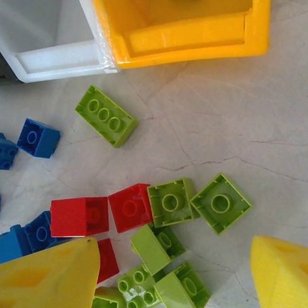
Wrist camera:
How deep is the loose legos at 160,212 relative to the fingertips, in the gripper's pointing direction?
About 8.9 centimetres.
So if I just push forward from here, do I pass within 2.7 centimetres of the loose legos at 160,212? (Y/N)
N.
